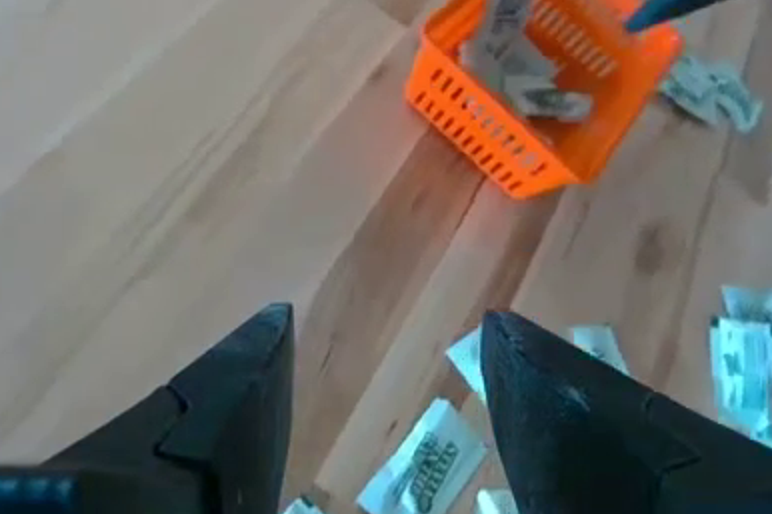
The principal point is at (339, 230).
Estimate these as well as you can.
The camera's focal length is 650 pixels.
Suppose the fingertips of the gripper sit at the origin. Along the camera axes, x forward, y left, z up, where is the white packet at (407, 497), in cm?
[17.0, -1.9, -9.6]
